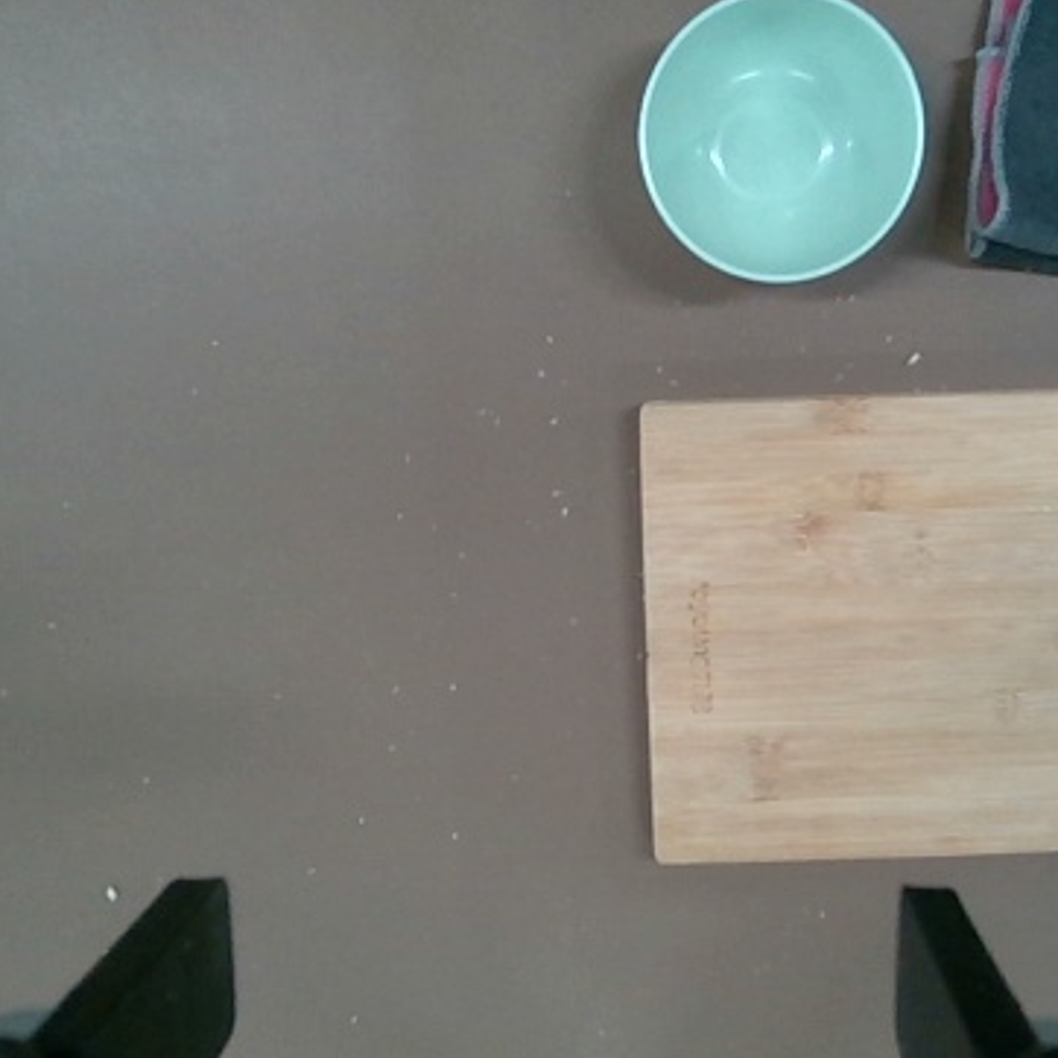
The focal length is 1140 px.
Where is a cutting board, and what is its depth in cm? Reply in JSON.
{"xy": [881, 577], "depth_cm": 55.1}
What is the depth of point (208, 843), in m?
0.595
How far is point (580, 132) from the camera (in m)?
0.524
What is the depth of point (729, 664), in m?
0.560
